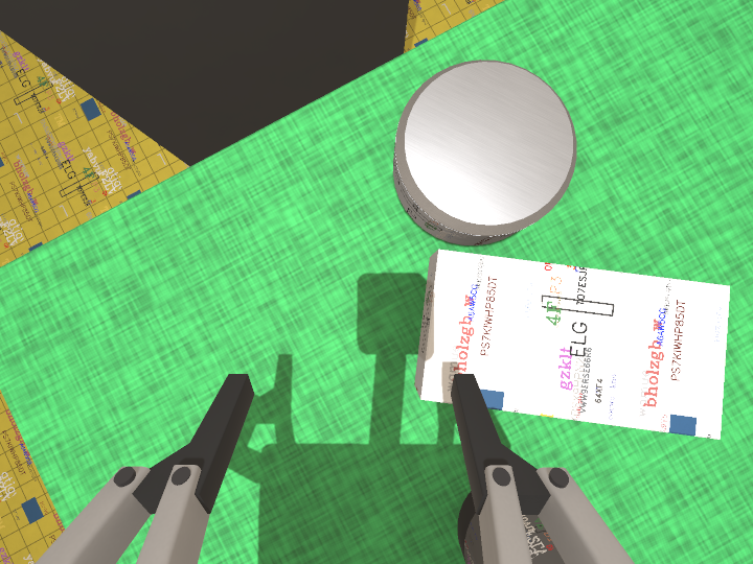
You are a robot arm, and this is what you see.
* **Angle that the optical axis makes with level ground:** 86°
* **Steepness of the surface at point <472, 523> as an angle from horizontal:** 89°
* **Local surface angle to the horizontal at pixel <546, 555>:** 90°
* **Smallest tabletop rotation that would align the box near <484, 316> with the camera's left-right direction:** 7°
